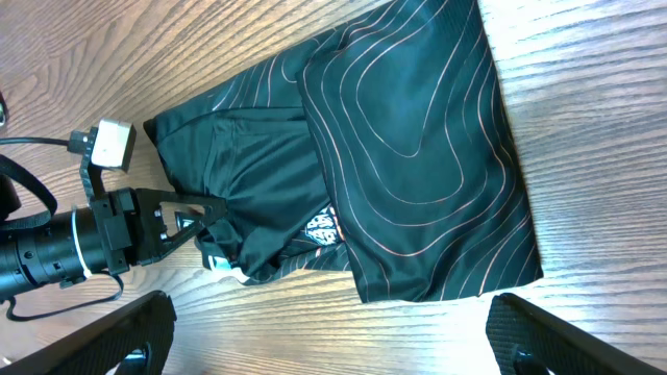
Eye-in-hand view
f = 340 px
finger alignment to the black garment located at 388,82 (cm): right by 3.7, then up by 4.1
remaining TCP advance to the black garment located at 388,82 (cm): 15.7
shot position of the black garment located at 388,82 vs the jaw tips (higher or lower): higher
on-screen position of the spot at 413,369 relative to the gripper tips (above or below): below
